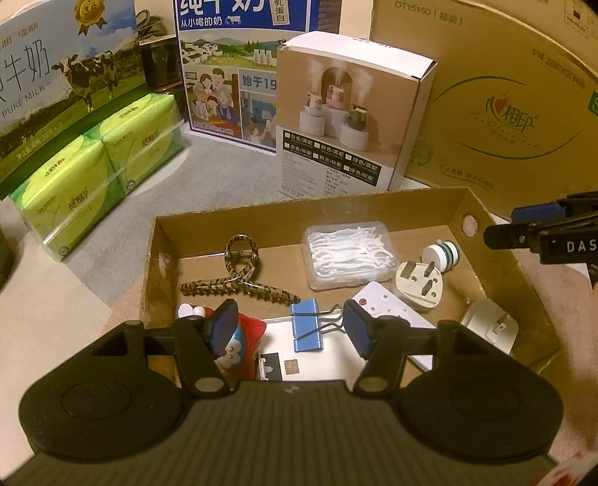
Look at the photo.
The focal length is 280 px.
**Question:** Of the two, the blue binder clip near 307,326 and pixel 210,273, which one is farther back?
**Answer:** pixel 210,273

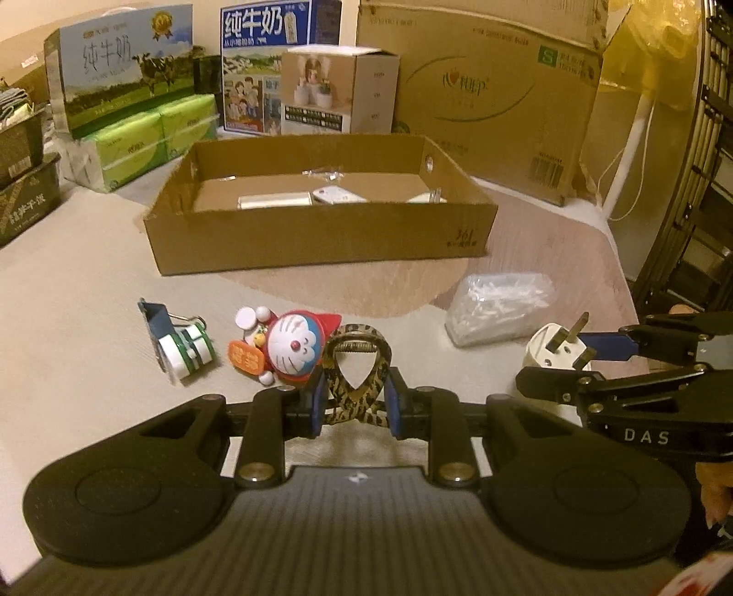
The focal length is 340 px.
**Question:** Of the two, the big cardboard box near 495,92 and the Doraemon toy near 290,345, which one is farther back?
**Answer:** big cardboard box

